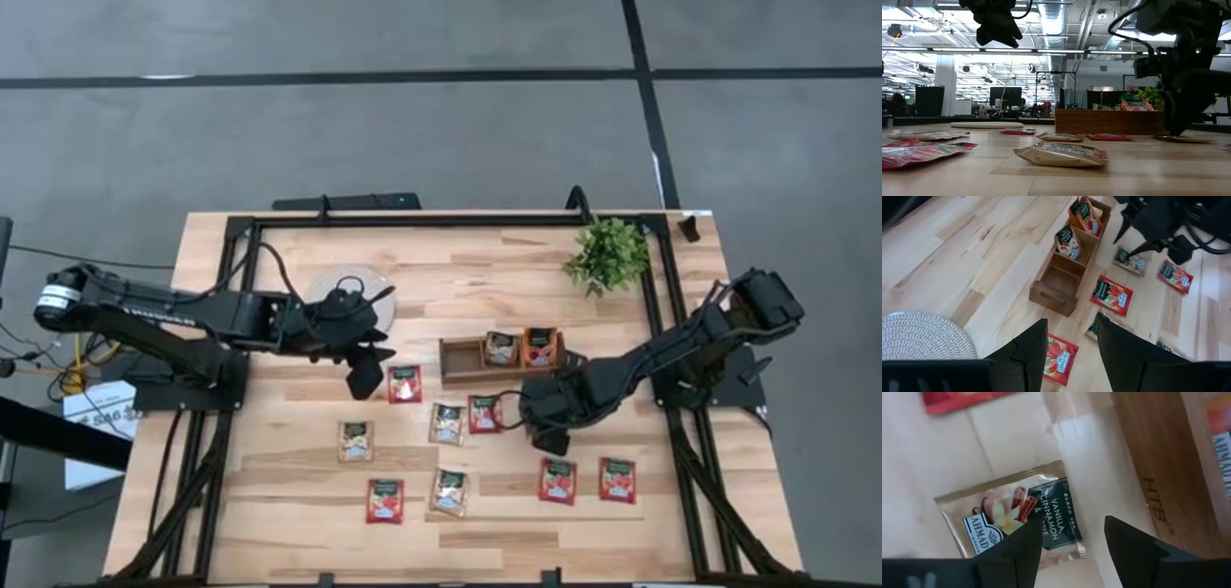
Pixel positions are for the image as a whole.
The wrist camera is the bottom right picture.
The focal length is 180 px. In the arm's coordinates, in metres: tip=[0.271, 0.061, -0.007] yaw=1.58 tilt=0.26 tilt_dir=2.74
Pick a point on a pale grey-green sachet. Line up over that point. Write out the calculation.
Pale grey-green sachet: pixel (1015, 522)
Where the gripper would land: (1072, 519)
Offset right in the picture ≈ -0.035 m
Offset up in the picture ≈ -0.001 m
Picture right, in the arm's axes = (cos(yaw), sin(yaw)) = (cos(1.58), sin(1.58)) = (-0.009, 1.000)
Picture up, in the arm's axes = (-sin(yaw), cos(yaw)) = (-1.000, -0.009)
Move = offset right × picture right + offset up × picture up = -0.035 × (-0.009, 1.000) + (-0.001) × (-1.000, -0.009) = (0.001, -0.035) m
Goal = tip + move = (0.271, 0.061) + (0.001, -0.035) = (0.272, 0.026) m
Distance to move = √(0.001² + (-0.035)²) = 0.035 m
Lined up to begin with (within 0.02 m)? 0.035 ≥ 0.02, so no
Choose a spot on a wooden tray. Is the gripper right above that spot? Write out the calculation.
Wooden tray: pixel (1160, 463)
Where the gripper would land: (1072, 519)
Offset right in the picture ≈ 0.044 m
Offset up in the picture ≈ 0.036 m
Picture right, in the arm's axes = (cos(yaw), sin(yaw)) = (cos(1.58), sin(1.58)) = (-0.009, 1.000)
Picture up, in the arm's axes = (-sin(yaw), cos(yaw)) = (-1.000, -0.009)
Move = offset right × picture right + offset up × picture up = 0.044 × (-0.009, 1.000) + 0.036 × (-1.000, -0.009) = (-0.036, 0.044) m
Goal = tip + move = (0.271, 0.061) + (-0.036, 0.044) = (0.235, 0.105) m
Distance to move = √((-0.036)² + 0.044²) = 0.057 m
Lined up (within 0.02 m)? 0.057 ≥ 0.02, so no
